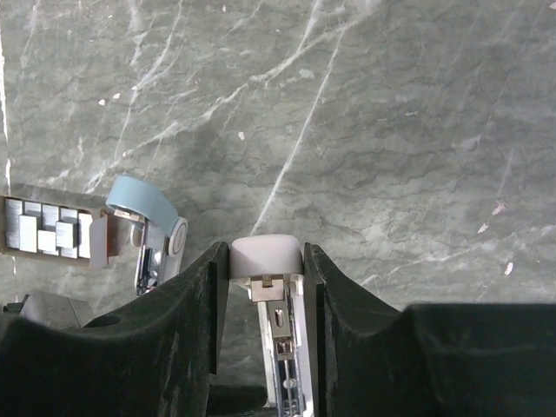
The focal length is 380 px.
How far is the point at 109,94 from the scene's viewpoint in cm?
24.2

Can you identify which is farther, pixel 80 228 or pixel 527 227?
pixel 80 228

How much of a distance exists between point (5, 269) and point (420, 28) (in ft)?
1.06

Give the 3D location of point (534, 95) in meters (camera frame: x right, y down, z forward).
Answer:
(0.149, -0.065, 0.215)

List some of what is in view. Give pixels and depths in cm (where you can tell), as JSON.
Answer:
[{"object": "staple tray", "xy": [45, 230], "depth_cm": 25.5}, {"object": "stapler", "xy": [281, 347]}]

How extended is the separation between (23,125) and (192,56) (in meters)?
0.13

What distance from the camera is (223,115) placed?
9.32 inches

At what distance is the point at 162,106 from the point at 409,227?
6.89 inches

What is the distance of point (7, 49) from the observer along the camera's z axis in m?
0.24

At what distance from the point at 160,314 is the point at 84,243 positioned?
206 mm

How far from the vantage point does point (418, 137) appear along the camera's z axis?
0.744ft

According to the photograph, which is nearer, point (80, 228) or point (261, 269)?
point (261, 269)

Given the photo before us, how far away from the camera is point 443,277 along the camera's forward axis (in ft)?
0.79

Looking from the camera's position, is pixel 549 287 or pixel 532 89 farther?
pixel 549 287

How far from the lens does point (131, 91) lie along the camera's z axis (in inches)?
9.46

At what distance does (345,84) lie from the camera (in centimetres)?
22.5

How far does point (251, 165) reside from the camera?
9.49 inches

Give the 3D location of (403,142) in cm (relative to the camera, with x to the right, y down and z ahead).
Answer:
(7.7, -4.0, 22.8)
